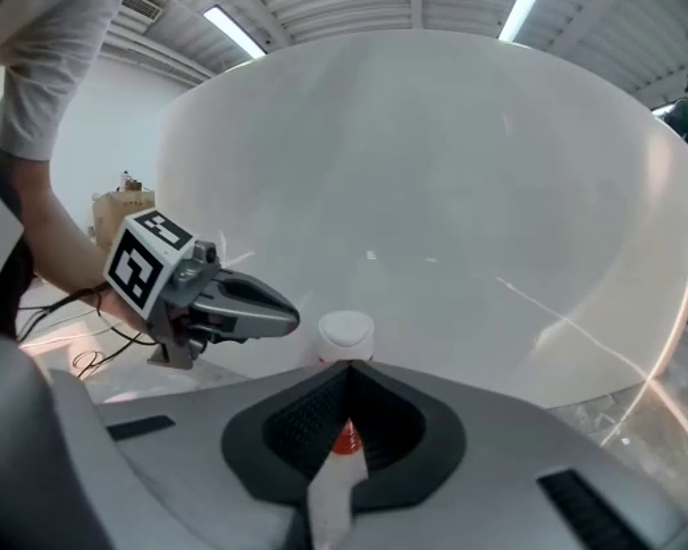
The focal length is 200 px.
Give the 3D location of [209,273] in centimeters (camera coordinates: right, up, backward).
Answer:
(-12.7, 0.0, -16.9)

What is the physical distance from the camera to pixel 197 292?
141mm

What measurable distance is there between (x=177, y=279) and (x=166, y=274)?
18 mm

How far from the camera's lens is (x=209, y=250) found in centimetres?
17.3

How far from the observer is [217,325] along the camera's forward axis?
0.144 metres

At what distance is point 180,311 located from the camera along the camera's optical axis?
0.134 m

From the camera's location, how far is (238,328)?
146 millimetres

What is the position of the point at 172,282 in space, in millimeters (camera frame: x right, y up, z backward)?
(-140, -8, -135)

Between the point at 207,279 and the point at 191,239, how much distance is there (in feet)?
0.139

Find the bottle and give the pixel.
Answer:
(348, 333)

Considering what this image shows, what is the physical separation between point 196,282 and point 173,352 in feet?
0.253

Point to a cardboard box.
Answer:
(122,202)

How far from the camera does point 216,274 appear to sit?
180 mm

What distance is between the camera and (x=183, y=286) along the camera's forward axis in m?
0.138

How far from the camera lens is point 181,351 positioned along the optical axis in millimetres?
154
